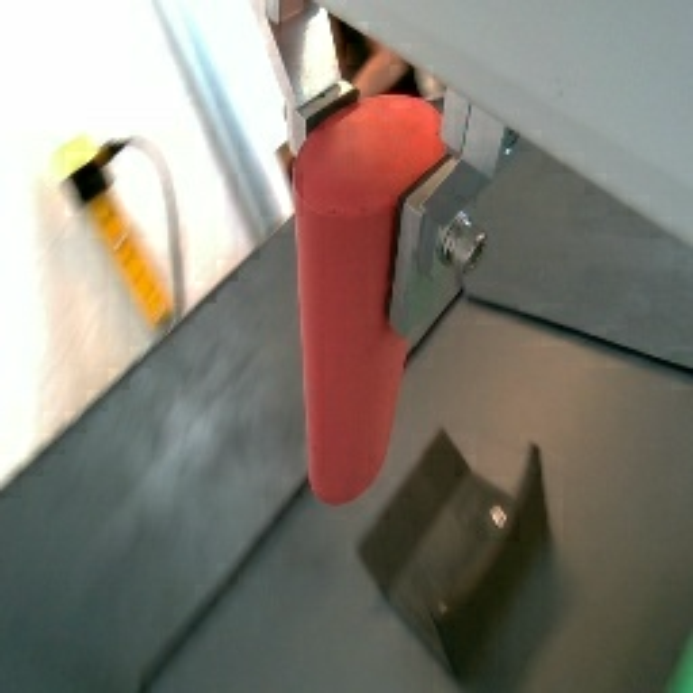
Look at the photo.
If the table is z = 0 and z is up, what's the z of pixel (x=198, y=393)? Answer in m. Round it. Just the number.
0.10
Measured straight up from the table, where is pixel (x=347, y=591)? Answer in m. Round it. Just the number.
0.00
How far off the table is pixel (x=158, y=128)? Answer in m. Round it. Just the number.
0.29
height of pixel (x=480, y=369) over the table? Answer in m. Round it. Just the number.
0.00
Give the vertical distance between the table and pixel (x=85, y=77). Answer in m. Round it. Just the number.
0.36
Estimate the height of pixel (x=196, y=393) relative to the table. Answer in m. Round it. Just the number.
0.11
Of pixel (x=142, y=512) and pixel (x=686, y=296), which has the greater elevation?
pixel (x=142, y=512)
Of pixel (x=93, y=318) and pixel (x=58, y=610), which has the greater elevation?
pixel (x=93, y=318)
